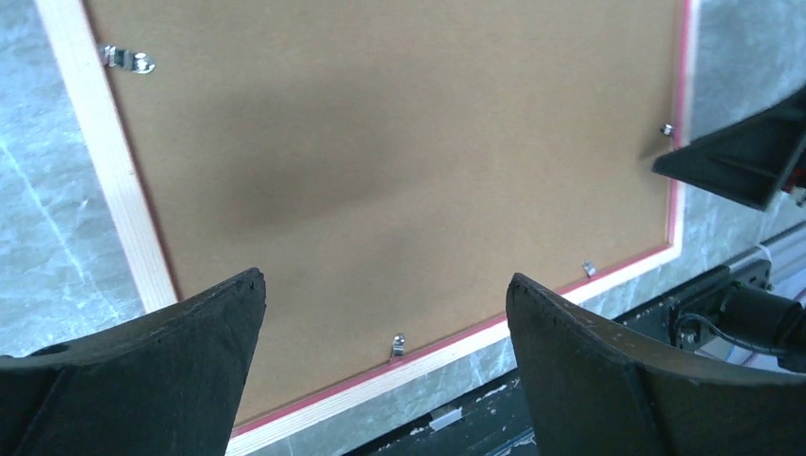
**Question:** right shift needed to reach the brown backing board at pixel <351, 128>? (yes/no)
**Answer:** no

**Question:** How far is the small metal clip at pixel <398, 342> from my fingertips, in inches? A rough figure will do.
**Answer:** around 6 in

**Question:** how far in front of the tool tip is the brown backing board, along the approach
(in inches) A rough figure will do.
**Answer:** around 5 in

